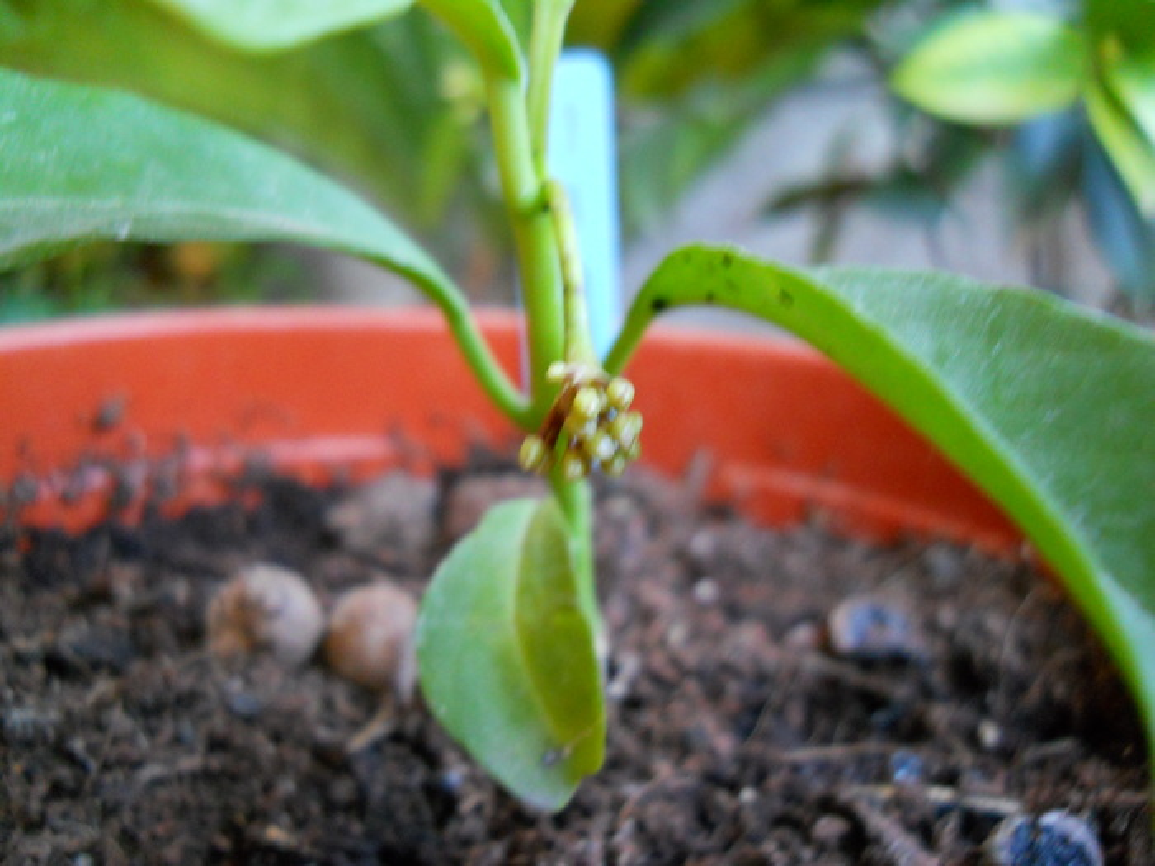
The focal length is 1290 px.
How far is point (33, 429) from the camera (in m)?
0.24
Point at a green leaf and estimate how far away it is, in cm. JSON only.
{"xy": [513, 654], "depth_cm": 16.2}
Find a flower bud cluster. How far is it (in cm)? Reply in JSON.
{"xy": [584, 426], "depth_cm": 13.1}
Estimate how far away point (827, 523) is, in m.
0.27
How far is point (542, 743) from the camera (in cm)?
15.4
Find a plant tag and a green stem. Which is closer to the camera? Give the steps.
Plant tag: at (589, 178), depth ~ 23.8 cm
Green stem: at (530, 235), depth ~ 16.1 cm
Compare the depths: 16.1 < 23.8
Closer: green stem
